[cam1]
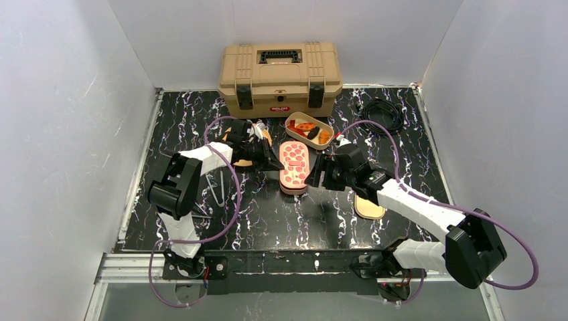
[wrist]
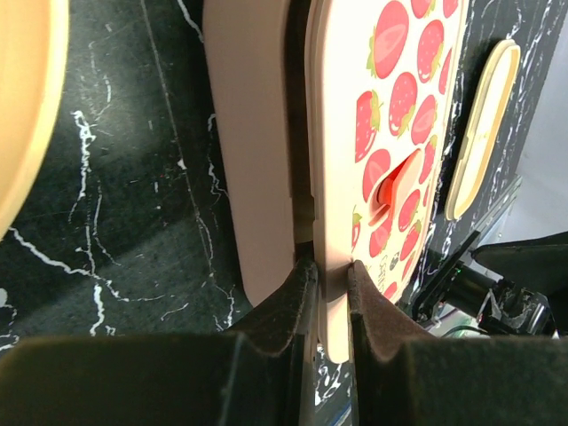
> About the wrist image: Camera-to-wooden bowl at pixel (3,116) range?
around 3.1 inches
